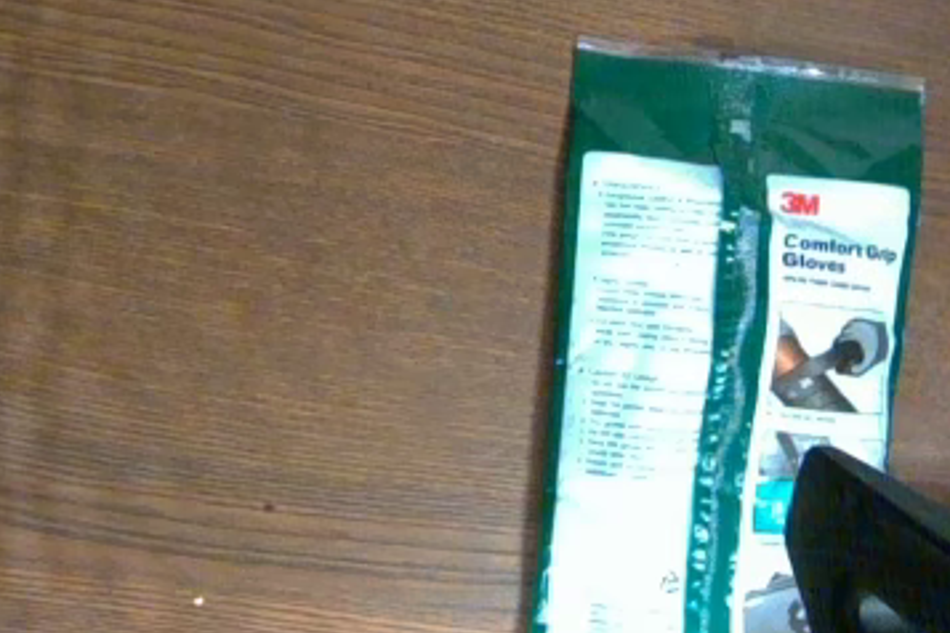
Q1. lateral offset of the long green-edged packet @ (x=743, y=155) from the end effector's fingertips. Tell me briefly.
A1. It's 0.14 meters to the right.

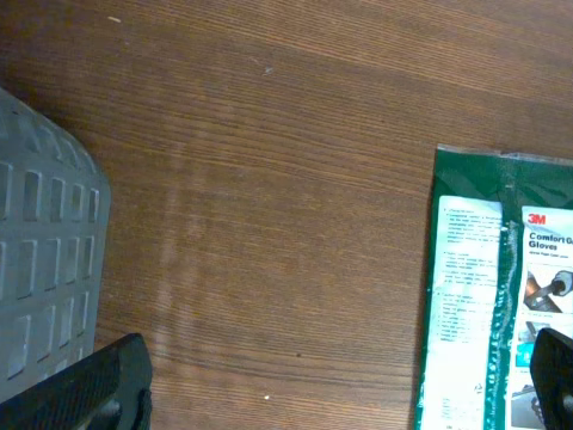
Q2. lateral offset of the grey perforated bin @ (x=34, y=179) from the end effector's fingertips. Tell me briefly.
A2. It's 0.16 meters to the left.

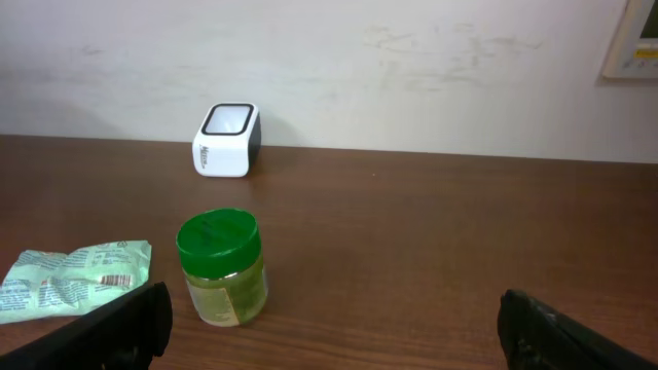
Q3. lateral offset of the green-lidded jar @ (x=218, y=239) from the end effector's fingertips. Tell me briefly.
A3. It's 0.09 meters to the left.

